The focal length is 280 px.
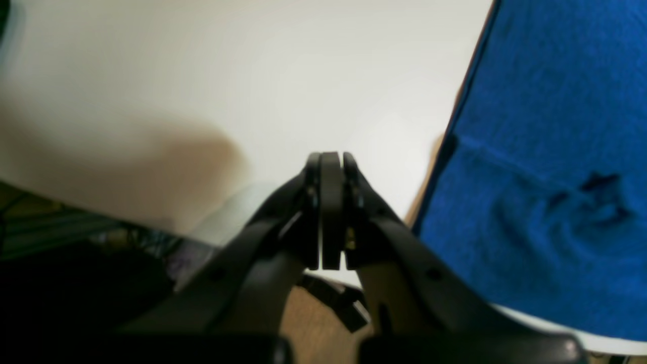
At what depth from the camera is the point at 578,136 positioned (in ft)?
0.597

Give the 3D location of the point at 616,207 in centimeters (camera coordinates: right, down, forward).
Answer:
(19.1, 1.5, 17.9)

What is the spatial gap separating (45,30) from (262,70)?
0.491 feet

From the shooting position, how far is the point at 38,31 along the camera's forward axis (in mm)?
180

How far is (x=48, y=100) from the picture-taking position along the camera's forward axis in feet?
0.585

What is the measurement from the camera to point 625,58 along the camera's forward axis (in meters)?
0.183

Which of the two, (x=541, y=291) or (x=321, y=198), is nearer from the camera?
(x=321, y=198)

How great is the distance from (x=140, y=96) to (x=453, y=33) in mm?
211

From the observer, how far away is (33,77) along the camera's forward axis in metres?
0.179

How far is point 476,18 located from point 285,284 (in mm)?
204

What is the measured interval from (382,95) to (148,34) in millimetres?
160

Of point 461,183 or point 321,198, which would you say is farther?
point 461,183

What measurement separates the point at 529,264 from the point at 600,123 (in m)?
0.108

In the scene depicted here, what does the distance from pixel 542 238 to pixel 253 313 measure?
19.2 centimetres

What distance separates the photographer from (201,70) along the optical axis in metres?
0.180

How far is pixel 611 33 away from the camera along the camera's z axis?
18.3cm

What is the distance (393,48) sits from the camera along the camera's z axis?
0.593ft

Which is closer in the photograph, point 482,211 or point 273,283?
point 273,283

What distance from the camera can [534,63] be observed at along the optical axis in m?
0.182

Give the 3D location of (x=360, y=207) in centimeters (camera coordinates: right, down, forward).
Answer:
(1.0, 0.7, 8.9)

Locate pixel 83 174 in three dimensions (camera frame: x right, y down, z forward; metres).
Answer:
(-0.160, -0.007, 0.177)
